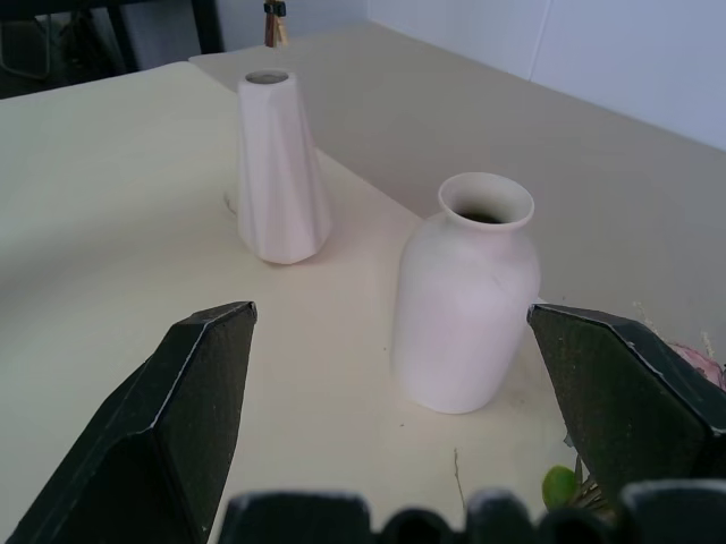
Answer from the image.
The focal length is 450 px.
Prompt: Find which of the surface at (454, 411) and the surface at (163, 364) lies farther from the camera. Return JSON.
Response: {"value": "surface at (454, 411)"}

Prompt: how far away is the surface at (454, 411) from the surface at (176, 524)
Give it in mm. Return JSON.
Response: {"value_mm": 244}

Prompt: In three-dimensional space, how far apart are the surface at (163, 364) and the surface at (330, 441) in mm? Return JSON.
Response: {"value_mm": 226}

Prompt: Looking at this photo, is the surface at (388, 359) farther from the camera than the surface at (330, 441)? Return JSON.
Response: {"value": true}

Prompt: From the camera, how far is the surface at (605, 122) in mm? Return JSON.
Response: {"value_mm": 637}

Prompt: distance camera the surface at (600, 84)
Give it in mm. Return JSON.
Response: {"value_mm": 643}

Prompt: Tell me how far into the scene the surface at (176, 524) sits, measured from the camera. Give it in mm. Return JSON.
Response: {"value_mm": 65}

